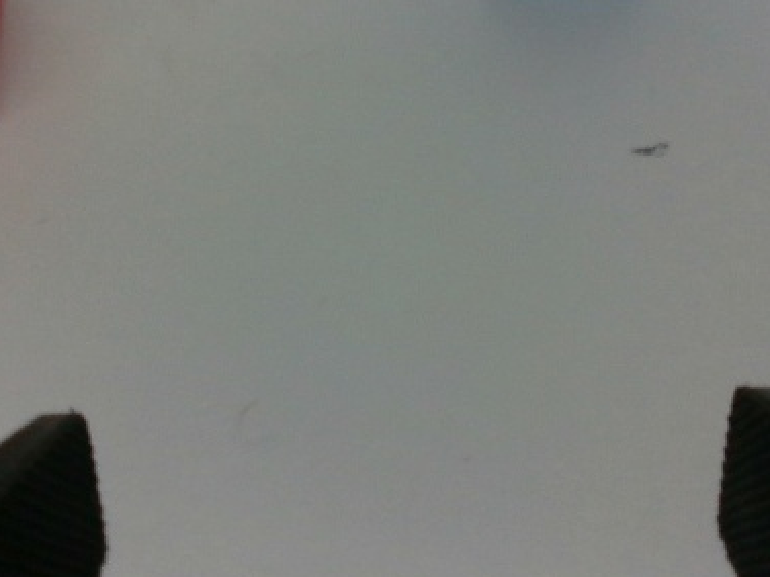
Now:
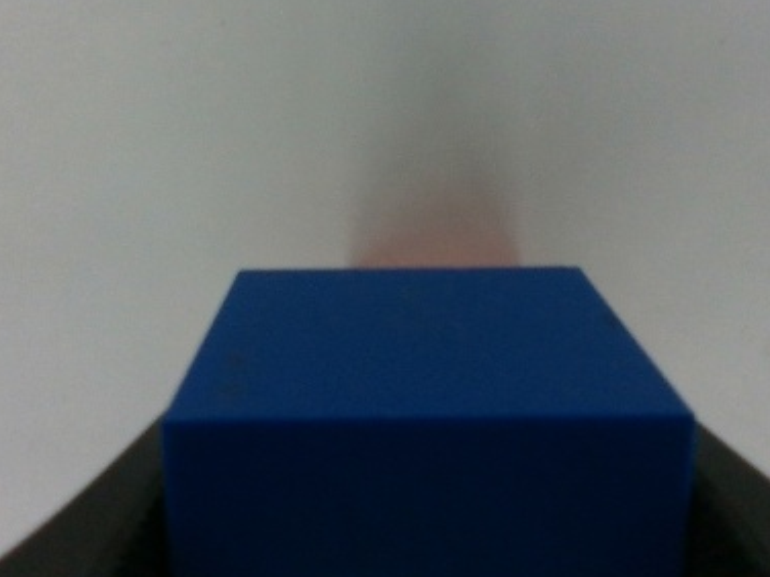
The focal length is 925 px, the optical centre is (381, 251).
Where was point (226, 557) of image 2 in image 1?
moved
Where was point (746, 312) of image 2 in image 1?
[185, 6]
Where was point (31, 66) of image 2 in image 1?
out of view
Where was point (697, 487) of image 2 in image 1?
on the gripper
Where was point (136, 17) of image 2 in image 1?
out of view
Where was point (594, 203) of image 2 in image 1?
out of view
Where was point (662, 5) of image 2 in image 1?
out of view
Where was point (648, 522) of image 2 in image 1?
on the gripper
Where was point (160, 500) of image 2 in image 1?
on the gripper
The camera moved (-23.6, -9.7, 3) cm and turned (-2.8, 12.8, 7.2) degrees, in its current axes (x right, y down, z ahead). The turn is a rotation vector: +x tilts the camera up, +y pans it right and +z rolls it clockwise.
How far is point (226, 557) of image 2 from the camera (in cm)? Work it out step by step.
Match in image 1: it moved, so can't triangulate
Estimated depth: about 10.5 cm
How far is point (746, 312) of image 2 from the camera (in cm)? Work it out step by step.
Match in image 1: (185, 6)
Lens distortion: small
Corrected for the turn = (185, 6) rotated by (2.8, -12.8, -7.2) degrees = (-86, -22)
Disparity in x = -86 - 746 = -832 px
Pixels from centre = -86 - 381 = -467 px
Depth = (focal length * move right - pixels from centre * move ahead) / disparity = (925 * (-23.6) - (-467) * 3) / (-832) = (-21830 - (-1401)) / (-832) = -20429 / (-832) = 24.6 cm
